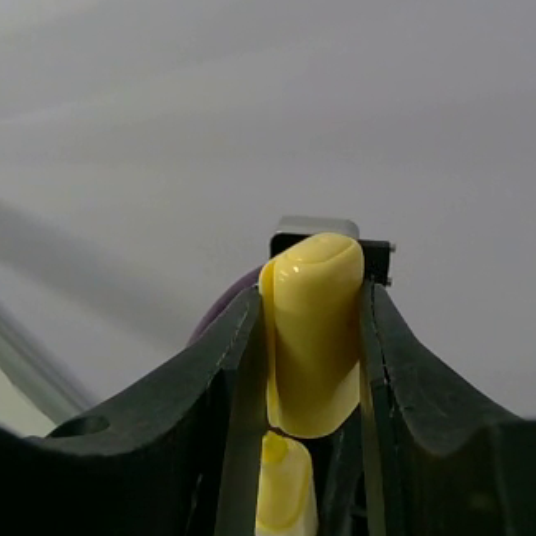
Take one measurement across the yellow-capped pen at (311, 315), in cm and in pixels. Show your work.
Actual size ≈ 4.2 cm
Opposite edges: (311, 236), (311, 437)
Size in pixels = 437 − 236 = 201 px
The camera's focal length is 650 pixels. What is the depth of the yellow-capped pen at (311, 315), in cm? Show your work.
Distance = focal length × actual size ÷ size in pixels = 650 × 4.2 ÷ 201 = 13.6 cm
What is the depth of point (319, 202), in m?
0.674
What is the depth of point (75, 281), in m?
0.758
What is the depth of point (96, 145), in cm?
71.0
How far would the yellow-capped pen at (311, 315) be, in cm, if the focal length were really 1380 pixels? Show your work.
Distance = focal length × actual size ÷ size in pixels = 1380 × 4.2 ÷ 201 = 28.8 cm
